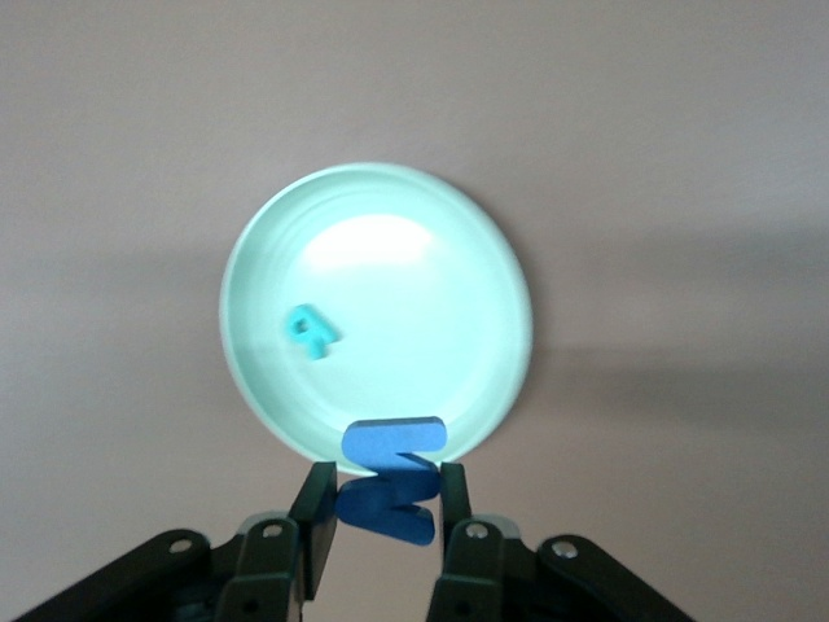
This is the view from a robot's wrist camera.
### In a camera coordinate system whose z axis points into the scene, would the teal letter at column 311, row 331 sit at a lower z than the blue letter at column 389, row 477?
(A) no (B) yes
A

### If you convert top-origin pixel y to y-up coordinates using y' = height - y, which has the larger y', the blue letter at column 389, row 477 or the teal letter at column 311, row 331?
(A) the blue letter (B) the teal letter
B

